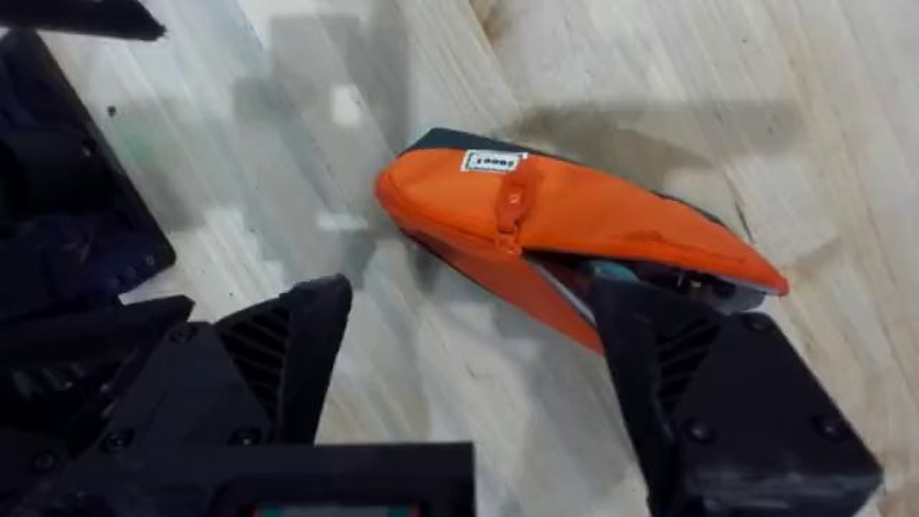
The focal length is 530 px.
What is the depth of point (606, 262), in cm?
25.6
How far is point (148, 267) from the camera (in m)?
0.405
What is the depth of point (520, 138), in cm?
34.2
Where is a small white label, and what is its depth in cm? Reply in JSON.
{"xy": [498, 162], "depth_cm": 30.4}
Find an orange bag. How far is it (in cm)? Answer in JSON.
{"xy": [490, 200], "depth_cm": 27.7}
